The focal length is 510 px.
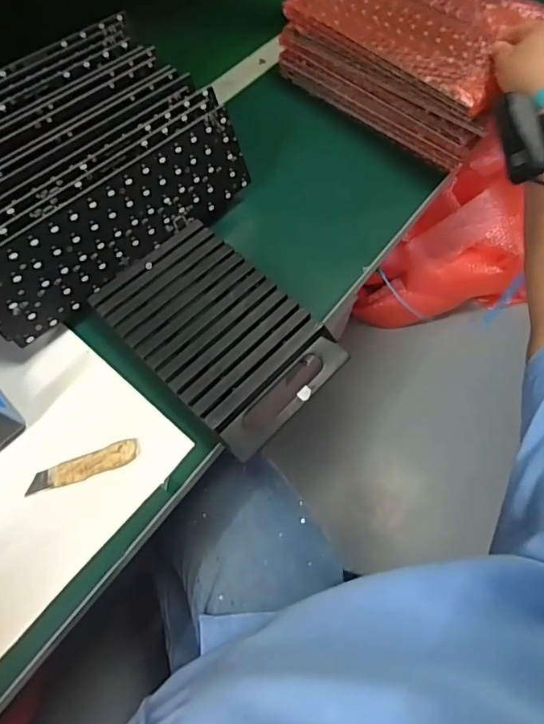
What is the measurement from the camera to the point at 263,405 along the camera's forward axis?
0.457 metres

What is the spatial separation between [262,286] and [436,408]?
866mm

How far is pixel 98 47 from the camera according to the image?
0.520 meters

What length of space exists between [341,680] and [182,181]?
420 mm

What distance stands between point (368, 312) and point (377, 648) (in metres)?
1.028

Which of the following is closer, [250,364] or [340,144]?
[250,364]

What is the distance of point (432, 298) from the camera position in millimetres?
1246

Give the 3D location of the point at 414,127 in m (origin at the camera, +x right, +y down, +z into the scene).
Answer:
(0.171, -0.283, 0.562)

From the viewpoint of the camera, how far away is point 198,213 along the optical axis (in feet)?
1.720

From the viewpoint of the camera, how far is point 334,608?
0.314 meters

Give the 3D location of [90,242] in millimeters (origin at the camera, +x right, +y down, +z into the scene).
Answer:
(-164, -111, 465)

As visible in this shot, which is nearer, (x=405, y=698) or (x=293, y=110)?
(x=405, y=698)

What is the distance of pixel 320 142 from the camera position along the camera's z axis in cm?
58.0

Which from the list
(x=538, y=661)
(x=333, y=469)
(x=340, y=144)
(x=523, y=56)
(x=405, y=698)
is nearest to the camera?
(x=538, y=661)

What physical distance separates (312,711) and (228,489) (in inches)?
15.91

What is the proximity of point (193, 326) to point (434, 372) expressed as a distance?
902mm

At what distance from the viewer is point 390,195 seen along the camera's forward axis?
0.574m

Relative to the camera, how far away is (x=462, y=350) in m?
1.234

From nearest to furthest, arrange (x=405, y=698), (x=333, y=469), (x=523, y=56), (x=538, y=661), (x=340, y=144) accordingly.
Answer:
(x=538, y=661)
(x=405, y=698)
(x=523, y=56)
(x=340, y=144)
(x=333, y=469)

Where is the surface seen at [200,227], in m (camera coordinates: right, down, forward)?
(-0.074, -0.142, 0.522)

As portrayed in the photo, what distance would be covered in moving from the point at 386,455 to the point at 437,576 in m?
0.949

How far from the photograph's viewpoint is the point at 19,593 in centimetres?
42.1

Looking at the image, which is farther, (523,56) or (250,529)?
(250,529)
